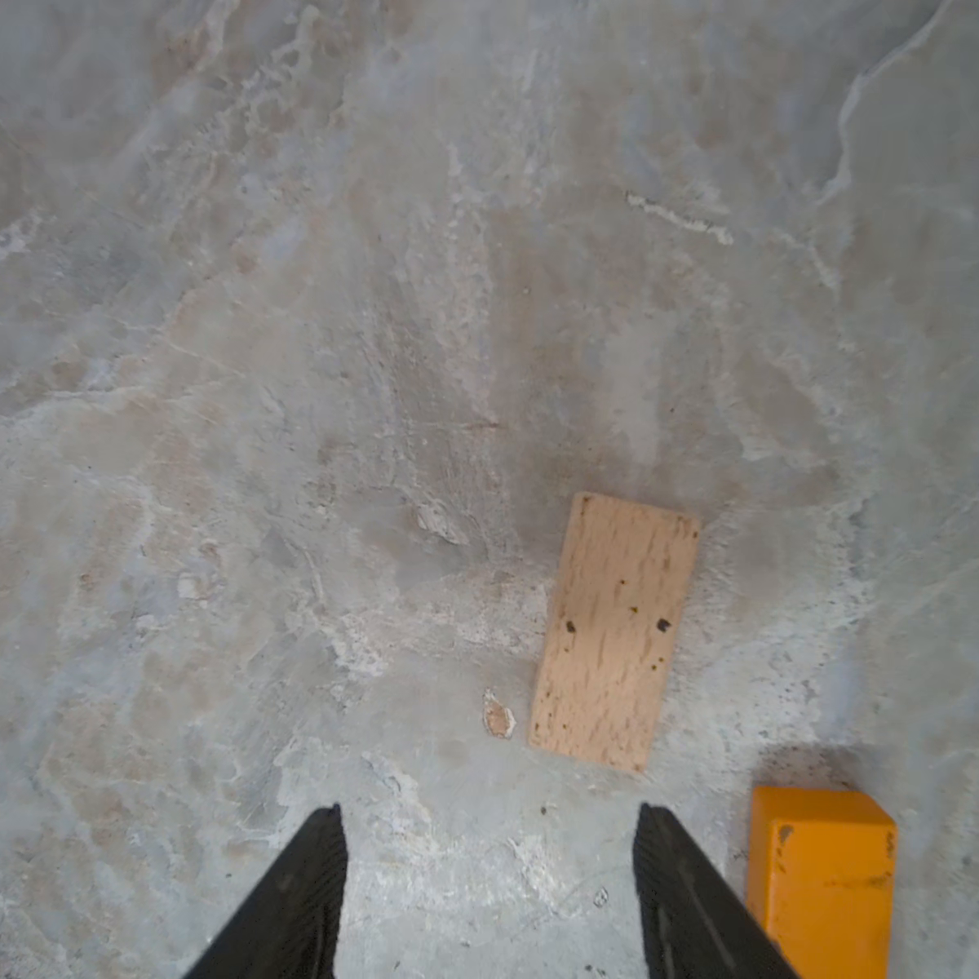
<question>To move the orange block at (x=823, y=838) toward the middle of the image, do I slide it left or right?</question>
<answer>left</answer>
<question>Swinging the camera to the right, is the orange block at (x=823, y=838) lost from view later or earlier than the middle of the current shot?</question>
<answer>later</answer>
